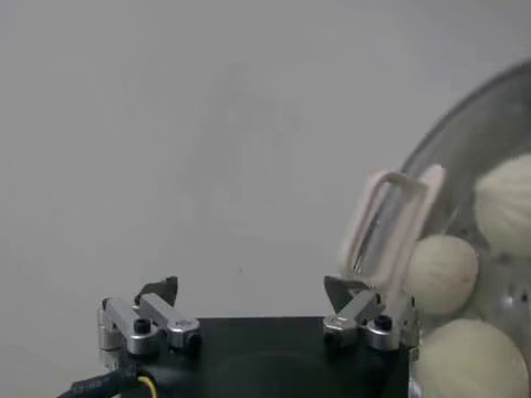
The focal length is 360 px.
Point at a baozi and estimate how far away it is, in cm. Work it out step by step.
Position in the image: (527, 200)
Edges: (528, 154), (528, 257)
Apparent size = 257 − 154 = 103 px
Actual size ≈ 7.7 cm
Depth = focal length × actual size / apparent size = 360 × 7.7 / 103 = 26.9 cm
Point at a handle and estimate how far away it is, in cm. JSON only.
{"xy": [393, 224], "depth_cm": 38.0}
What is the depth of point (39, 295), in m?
0.587
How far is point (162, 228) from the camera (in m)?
0.597
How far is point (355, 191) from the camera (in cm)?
60.6
